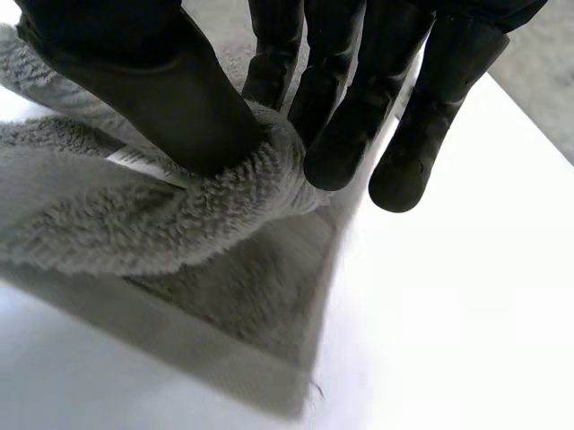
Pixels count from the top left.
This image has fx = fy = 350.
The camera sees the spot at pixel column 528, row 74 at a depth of 22.8 in.
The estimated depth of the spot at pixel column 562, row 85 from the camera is 21.7 in.
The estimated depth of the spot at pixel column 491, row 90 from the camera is 22.7 in.
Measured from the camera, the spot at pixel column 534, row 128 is 22.2 in away.
